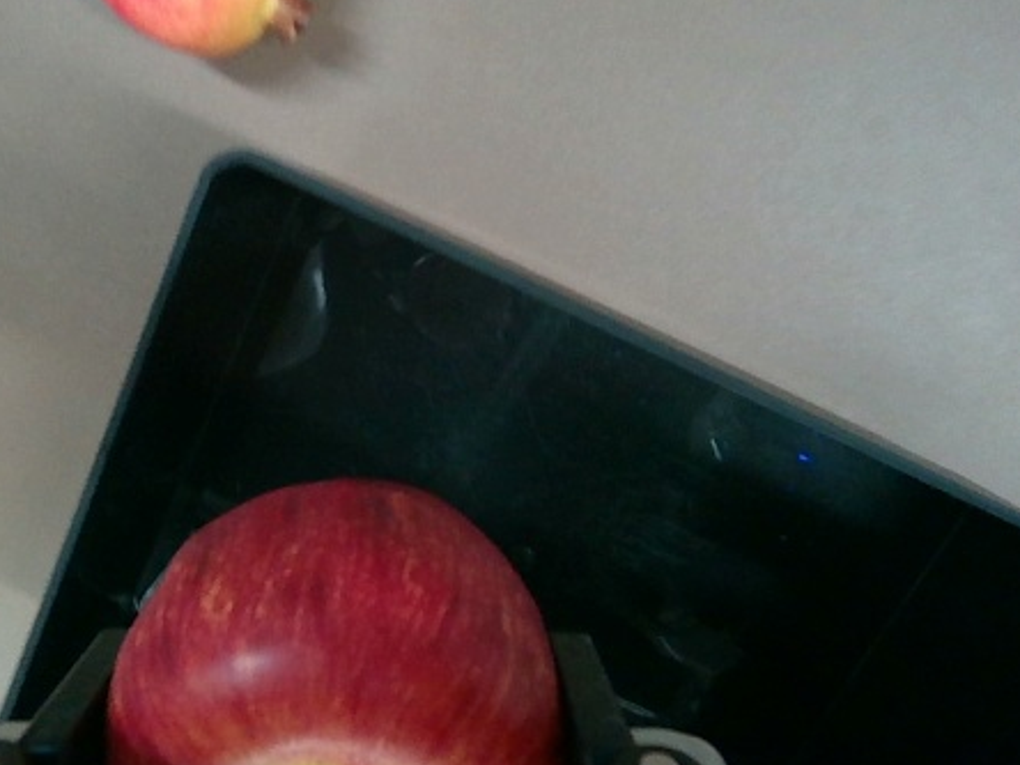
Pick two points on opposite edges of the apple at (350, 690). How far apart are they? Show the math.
Physical span ≈ 6.7 cm
Opposite edges: (111, 690), (559, 690)
Span in the image = 559 − 111 = 448 px
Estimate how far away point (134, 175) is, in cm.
38.8
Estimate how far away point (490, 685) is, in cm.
12.5
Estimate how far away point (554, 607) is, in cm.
41.1
